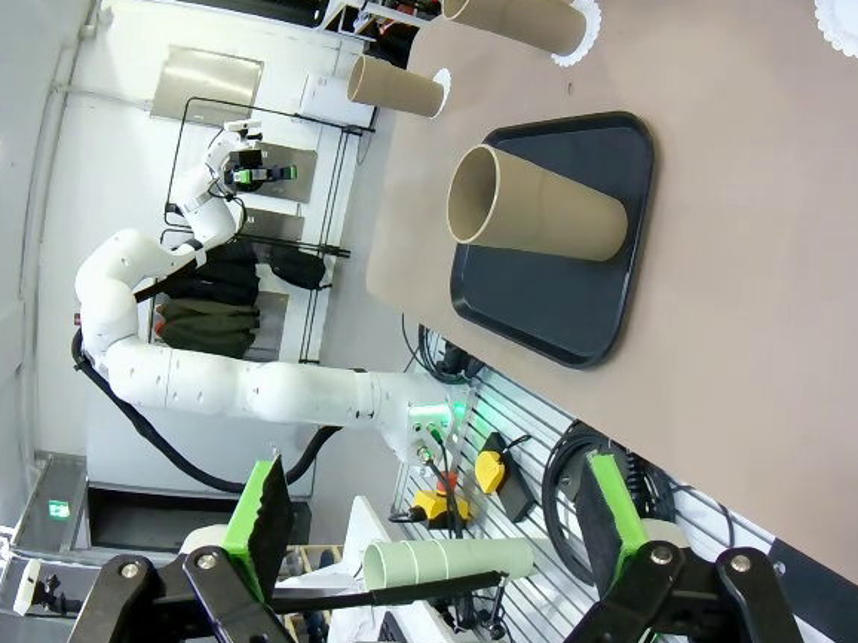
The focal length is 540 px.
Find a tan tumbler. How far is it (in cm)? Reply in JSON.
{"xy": [508, 202], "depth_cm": 41.4}
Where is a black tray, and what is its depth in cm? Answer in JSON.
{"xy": [557, 306], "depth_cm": 57.2}
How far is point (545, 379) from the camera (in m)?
0.581
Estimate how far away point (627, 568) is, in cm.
8.8
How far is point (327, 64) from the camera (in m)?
4.063
